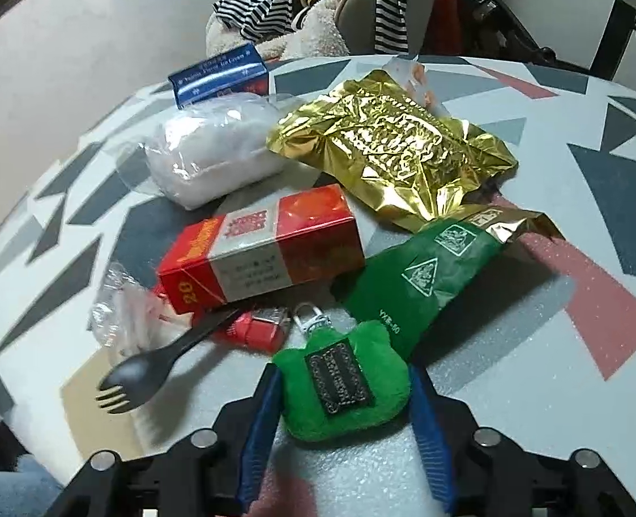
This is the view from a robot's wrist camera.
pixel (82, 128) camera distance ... 92.8 cm
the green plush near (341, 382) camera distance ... 10.9 cm
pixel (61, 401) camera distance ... 15.0 cm
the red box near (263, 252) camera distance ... 14.0 cm
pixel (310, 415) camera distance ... 10.8 cm
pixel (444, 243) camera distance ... 12.5 cm
